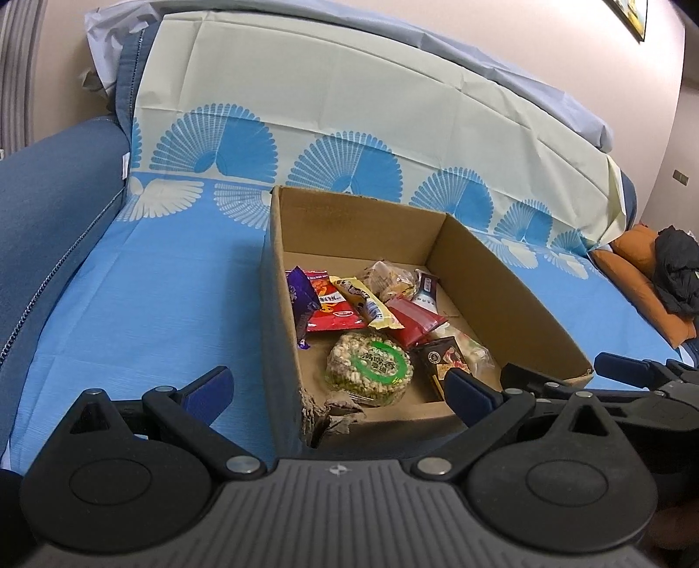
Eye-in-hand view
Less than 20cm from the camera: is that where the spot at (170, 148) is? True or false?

false

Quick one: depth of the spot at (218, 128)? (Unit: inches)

~22.9in

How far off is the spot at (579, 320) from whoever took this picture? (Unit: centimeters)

~60.7cm

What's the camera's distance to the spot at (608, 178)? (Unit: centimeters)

~92.5cm

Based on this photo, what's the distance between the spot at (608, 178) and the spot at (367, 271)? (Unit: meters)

~1.241m

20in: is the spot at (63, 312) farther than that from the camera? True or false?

false

